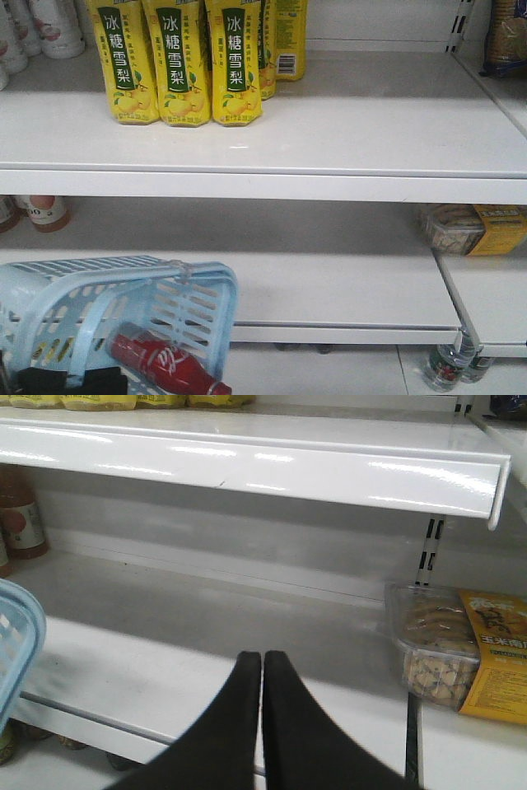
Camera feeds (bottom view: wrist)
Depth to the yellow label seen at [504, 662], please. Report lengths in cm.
39.2 cm
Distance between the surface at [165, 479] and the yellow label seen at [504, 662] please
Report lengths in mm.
352 mm
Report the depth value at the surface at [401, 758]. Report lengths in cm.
40.1 cm
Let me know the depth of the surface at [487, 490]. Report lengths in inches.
8.4 in
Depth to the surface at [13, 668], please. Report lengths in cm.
37.5 cm
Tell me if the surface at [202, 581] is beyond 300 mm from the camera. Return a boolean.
true
